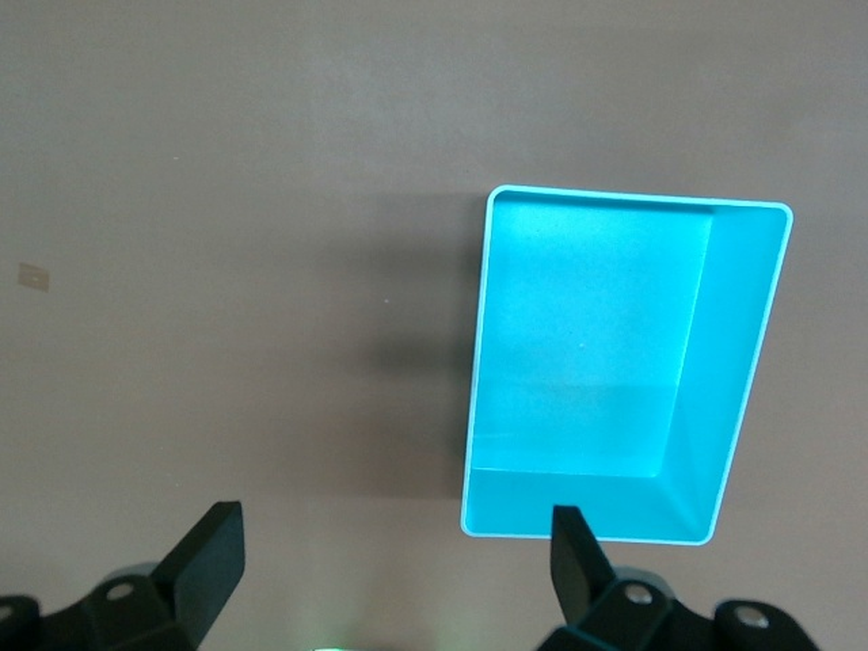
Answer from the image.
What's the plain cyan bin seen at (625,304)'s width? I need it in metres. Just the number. 0.251
